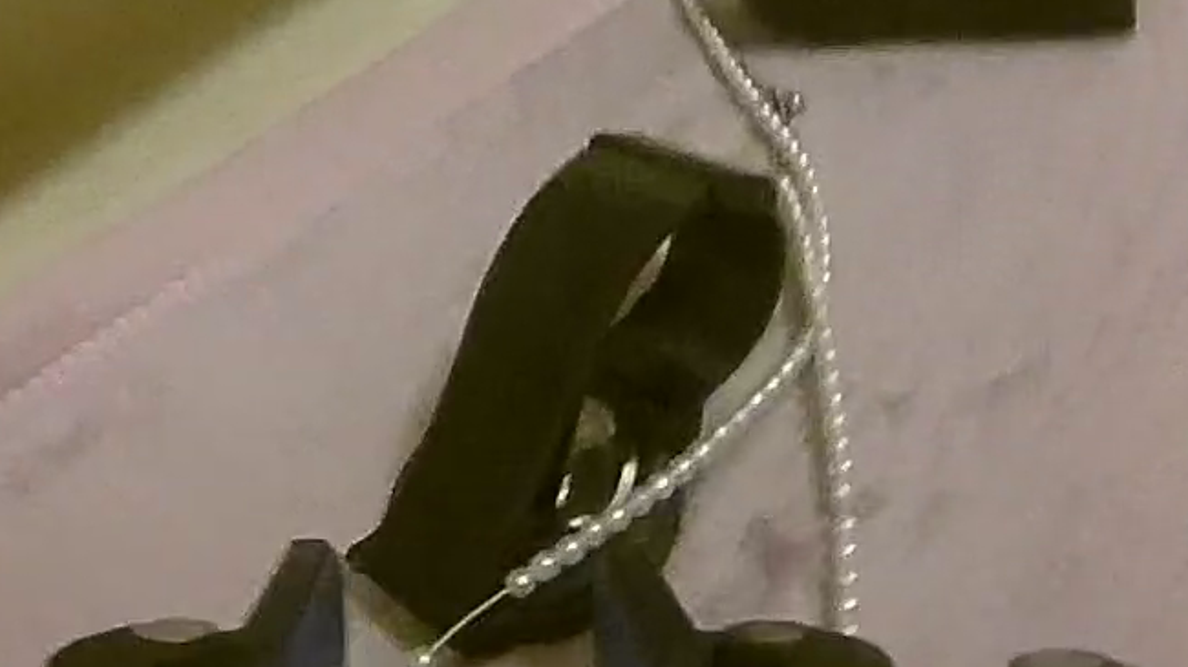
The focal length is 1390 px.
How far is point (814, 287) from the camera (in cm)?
19.2
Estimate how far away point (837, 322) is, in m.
0.190
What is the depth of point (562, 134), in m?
0.241
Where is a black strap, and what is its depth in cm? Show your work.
Pixel: (636, 282)
Edge pixels: (418, 618), (712, 164)
Size in pixels = sqrt((712 - 418)^2 + (618 - 164)^2) = 541 px
Actual size ≈ 7.1 cm
Distance from the camera = focal length * actual size / size in pixels = 1390 * 7.1 / 541 = 18.2 cm
